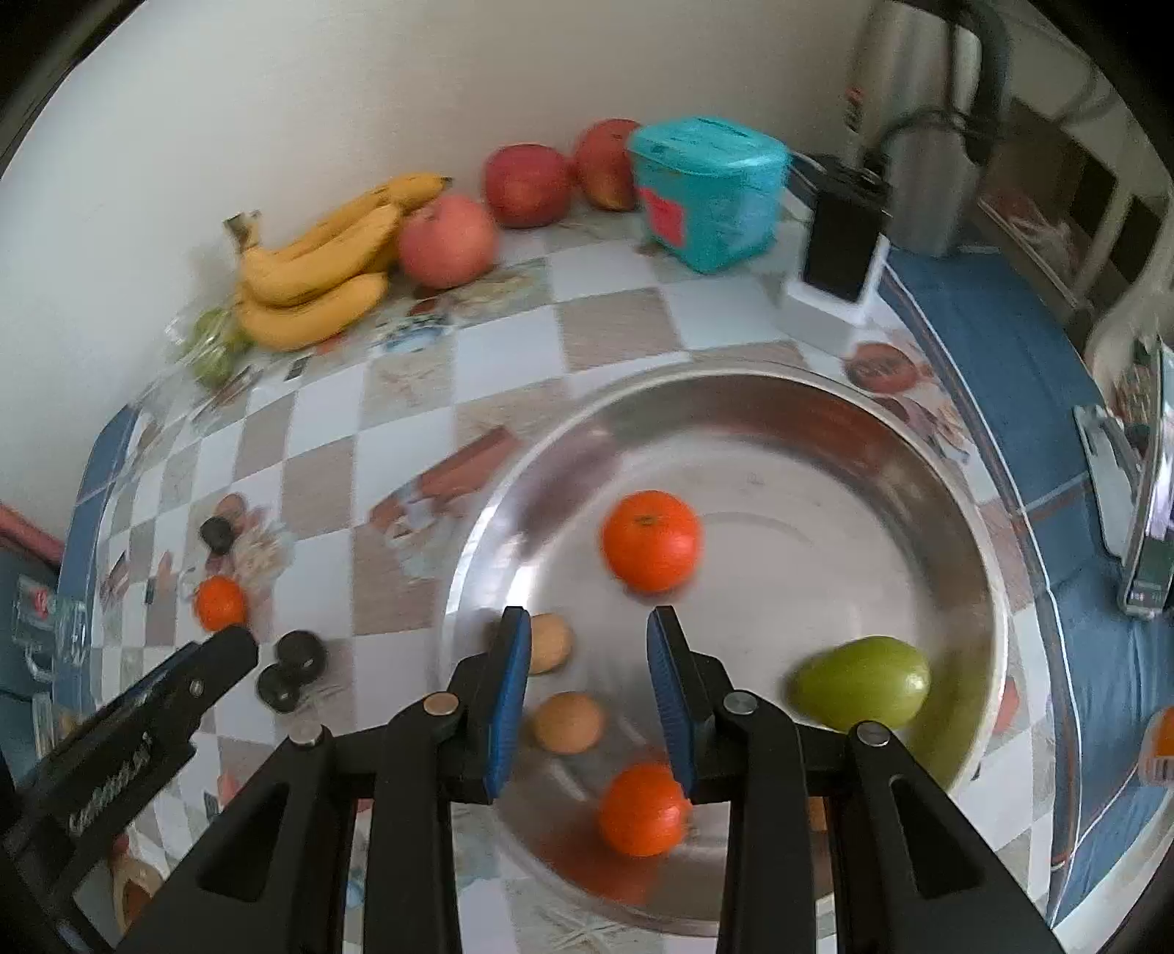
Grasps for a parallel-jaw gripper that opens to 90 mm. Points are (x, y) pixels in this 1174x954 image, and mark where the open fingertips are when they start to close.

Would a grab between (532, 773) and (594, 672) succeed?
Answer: No

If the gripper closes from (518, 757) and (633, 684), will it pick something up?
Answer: No

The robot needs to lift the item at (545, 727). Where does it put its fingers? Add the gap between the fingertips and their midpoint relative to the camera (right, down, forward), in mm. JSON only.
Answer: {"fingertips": [[550, 670], [595, 772]], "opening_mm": 47, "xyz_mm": [-5, 88, 168]}

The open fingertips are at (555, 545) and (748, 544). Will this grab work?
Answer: Yes

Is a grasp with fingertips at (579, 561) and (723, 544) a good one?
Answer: Yes

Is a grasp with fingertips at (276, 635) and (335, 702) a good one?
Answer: Yes

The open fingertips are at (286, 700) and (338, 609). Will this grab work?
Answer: No

